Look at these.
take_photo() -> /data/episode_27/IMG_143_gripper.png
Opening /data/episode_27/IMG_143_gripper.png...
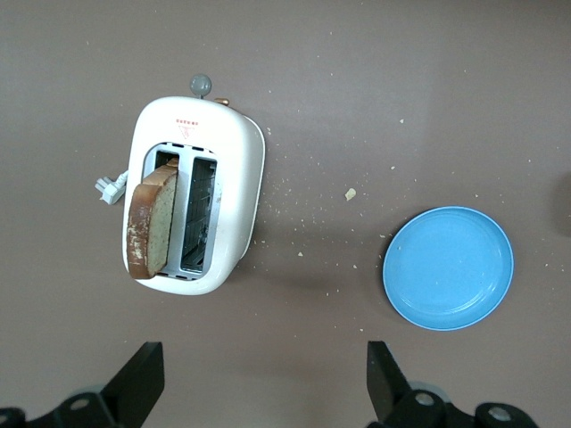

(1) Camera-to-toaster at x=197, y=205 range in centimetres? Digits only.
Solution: 42.9
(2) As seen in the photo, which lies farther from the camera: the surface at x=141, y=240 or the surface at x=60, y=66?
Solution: surface at x=60, y=66
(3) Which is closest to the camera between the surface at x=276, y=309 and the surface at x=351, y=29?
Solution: surface at x=351, y=29
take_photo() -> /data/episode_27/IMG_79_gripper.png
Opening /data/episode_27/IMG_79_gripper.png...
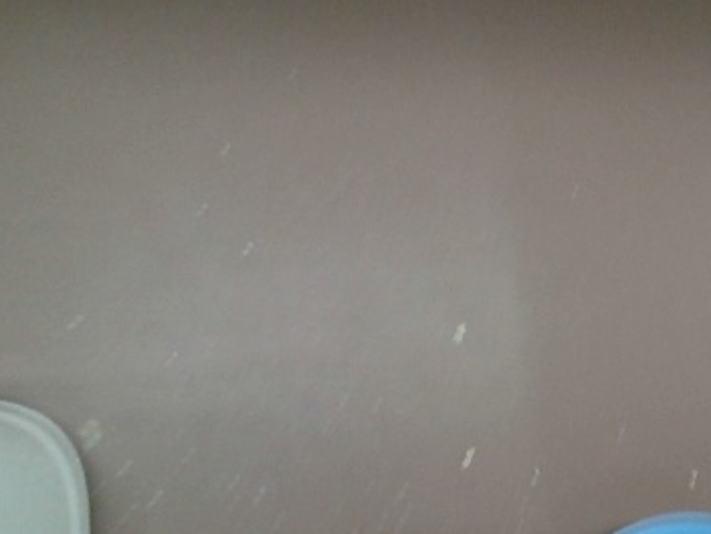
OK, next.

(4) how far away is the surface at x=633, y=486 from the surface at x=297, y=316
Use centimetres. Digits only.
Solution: 21.4
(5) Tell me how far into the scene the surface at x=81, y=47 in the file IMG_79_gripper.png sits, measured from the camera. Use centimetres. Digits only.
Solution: 45.0
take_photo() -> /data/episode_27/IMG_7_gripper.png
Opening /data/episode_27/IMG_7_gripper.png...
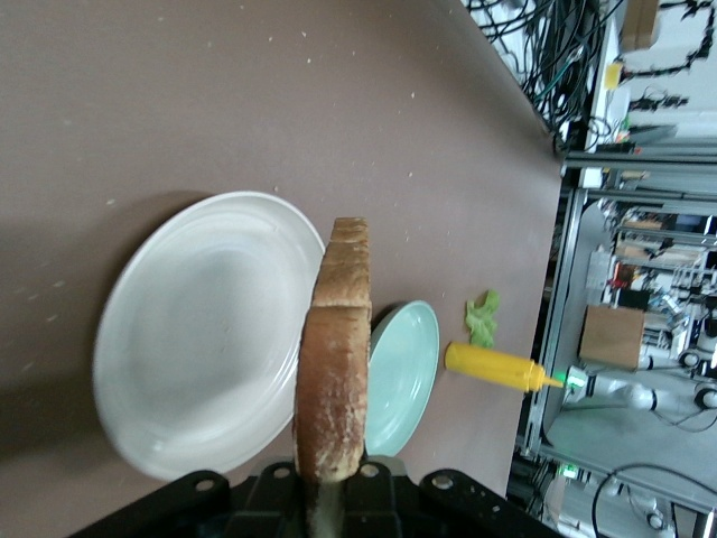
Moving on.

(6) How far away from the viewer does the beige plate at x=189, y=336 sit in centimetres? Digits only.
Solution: 29.5
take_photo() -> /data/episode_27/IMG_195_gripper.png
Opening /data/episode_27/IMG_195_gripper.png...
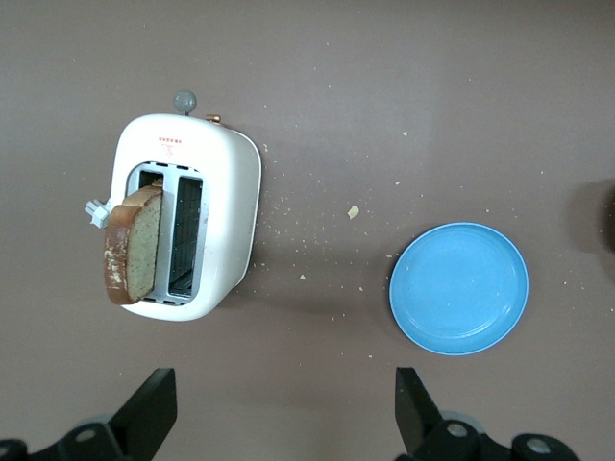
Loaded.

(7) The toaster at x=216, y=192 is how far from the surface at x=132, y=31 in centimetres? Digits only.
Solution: 30.7
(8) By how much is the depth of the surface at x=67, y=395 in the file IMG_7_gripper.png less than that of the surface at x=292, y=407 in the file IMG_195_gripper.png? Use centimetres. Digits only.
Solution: 35.4
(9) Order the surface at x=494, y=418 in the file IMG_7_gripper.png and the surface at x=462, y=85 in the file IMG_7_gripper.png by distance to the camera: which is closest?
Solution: surface at x=462, y=85 in the file IMG_7_gripper.png
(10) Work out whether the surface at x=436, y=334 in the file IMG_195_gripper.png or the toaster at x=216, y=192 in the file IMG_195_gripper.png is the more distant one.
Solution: surface at x=436, y=334 in the file IMG_195_gripper.png
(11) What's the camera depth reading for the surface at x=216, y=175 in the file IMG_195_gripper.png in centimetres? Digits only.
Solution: 37.9
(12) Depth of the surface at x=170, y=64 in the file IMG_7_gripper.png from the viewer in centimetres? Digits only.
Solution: 25.5
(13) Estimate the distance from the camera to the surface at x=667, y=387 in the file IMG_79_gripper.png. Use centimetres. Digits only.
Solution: 44.2
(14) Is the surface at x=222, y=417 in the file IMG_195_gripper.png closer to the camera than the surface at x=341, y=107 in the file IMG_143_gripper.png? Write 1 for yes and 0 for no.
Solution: 0
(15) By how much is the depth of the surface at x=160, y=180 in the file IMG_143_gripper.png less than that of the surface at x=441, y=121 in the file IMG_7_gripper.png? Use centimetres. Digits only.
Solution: 23.9
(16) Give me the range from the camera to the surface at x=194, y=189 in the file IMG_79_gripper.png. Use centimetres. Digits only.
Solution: 44.0
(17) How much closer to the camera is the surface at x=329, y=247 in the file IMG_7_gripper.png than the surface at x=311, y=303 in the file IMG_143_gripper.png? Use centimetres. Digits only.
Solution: 41.9
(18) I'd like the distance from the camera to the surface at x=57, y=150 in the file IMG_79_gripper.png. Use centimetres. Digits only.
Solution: 43.7
